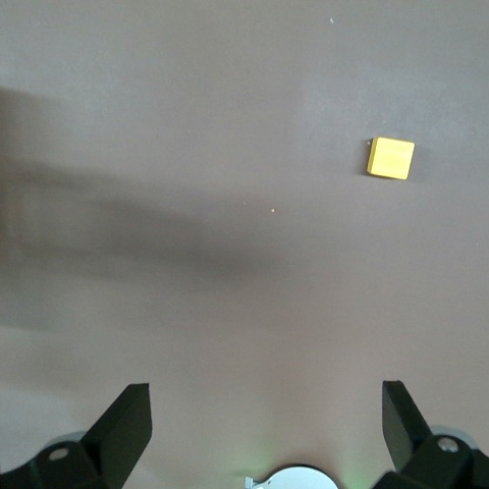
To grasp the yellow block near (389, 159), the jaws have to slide right.
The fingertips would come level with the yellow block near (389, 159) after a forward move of 38.9 centimetres.
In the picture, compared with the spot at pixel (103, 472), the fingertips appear higher.
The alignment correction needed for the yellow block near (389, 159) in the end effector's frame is 14.6 centimetres to the right and 13.3 centimetres up.
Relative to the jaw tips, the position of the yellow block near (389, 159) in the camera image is higher.
